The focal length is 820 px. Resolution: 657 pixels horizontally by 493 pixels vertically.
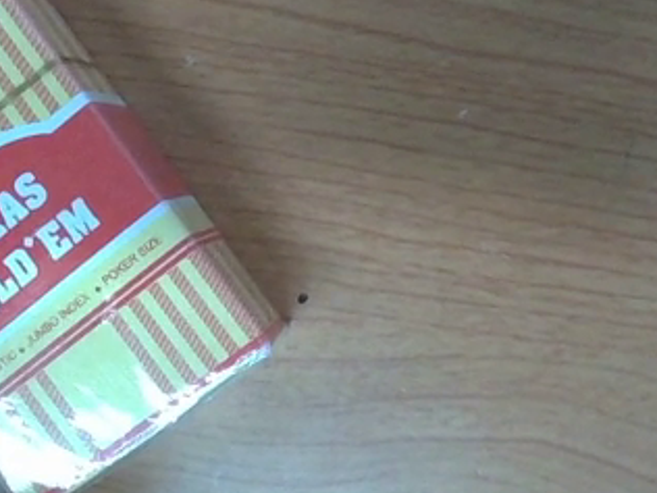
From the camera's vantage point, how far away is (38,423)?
16.4 cm

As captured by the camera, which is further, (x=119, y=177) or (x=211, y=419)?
(x=211, y=419)

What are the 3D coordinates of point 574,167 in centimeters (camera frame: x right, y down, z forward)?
(4.9, -1.6, 16.4)

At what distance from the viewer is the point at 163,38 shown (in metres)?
0.172

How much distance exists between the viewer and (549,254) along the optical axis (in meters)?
0.167

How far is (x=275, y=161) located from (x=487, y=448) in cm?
7.5

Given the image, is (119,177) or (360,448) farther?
(360,448)

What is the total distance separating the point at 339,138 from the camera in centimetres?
17.0

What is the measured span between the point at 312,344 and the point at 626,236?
6.8cm

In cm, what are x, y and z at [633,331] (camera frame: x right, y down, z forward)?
(6.1, 1.7, 16.6)

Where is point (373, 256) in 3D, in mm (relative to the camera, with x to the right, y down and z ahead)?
(9, 2, 172)

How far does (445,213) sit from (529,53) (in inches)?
1.42

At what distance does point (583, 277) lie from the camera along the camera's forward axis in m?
0.166

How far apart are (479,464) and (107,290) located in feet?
0.278

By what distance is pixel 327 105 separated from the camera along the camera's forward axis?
16.9 cm

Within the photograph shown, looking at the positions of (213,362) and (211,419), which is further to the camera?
(211,419)

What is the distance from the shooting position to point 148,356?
158 millimetres

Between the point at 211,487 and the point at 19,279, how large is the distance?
6.3 cm

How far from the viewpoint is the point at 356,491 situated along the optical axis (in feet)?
0.583

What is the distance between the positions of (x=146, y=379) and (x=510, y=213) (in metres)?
0.080

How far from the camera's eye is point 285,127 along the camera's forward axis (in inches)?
6.73
